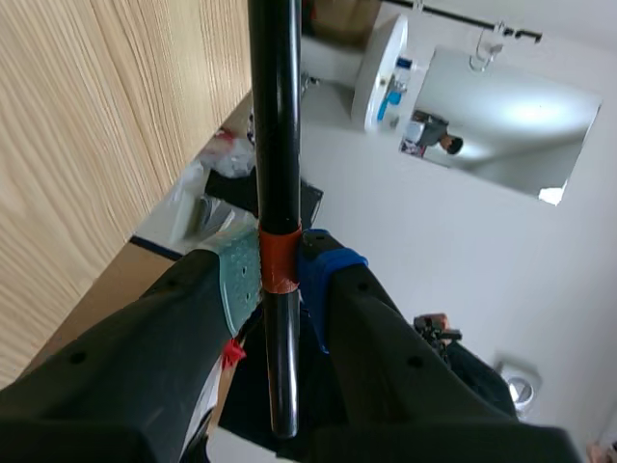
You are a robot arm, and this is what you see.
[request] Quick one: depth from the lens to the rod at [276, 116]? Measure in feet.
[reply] 0.3
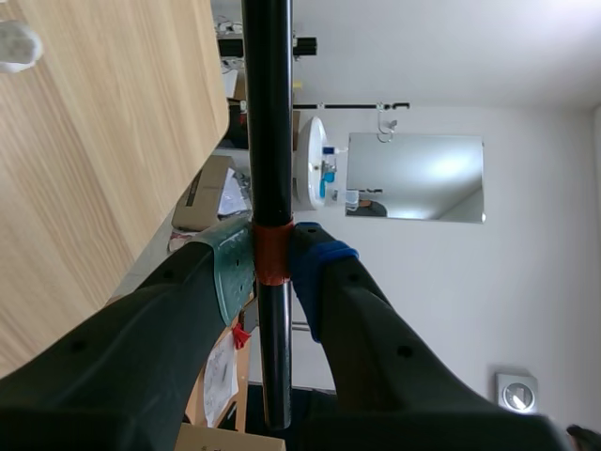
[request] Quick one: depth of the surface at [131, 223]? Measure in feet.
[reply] 1.4
